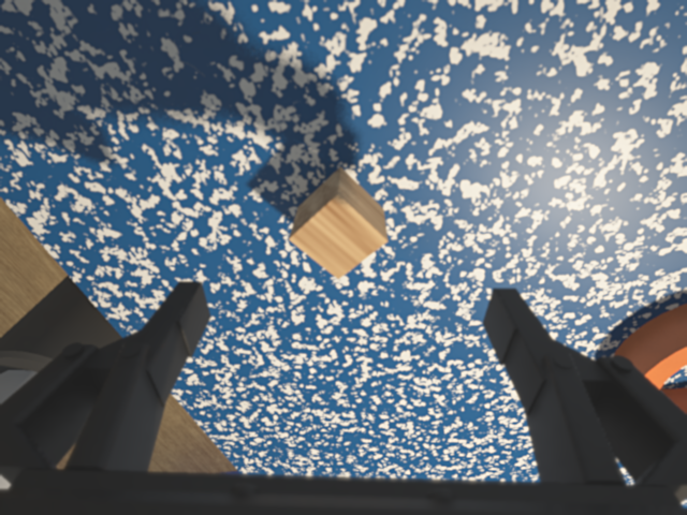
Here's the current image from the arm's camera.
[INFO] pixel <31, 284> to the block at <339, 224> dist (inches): 64.3
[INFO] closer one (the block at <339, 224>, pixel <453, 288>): block at <339, 224>
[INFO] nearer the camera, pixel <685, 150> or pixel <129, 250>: pixel <685, 150>
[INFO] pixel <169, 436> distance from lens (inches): 74.5
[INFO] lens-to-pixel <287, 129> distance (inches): 6.4
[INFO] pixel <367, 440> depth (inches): 12.3
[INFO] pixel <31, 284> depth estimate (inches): 51.9
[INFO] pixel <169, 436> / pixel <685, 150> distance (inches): 89.1
